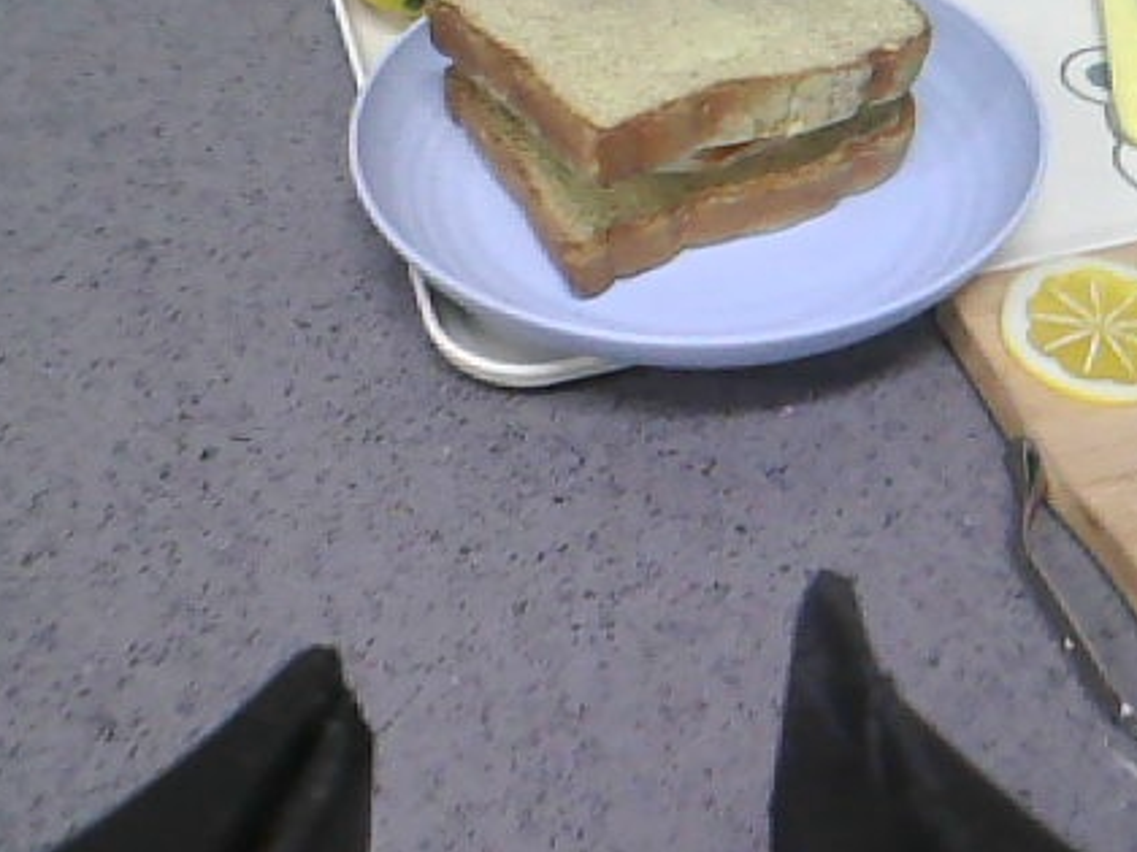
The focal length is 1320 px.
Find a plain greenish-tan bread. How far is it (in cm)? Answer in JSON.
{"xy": [667, 55], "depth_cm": 39.2}
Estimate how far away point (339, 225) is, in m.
0.458
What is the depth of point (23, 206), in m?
0.467
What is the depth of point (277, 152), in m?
0.483
